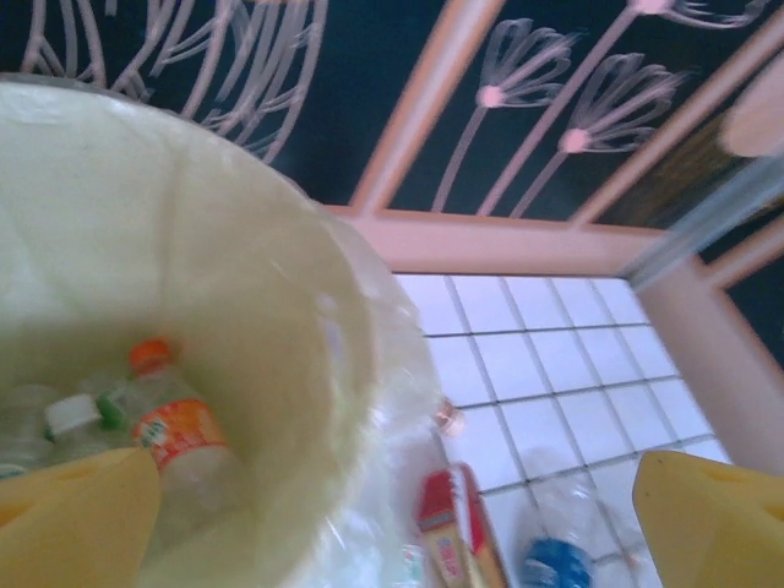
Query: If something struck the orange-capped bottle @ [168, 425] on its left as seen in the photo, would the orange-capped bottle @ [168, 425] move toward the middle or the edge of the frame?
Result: the middle
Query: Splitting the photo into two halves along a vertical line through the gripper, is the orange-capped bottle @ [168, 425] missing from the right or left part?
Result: right
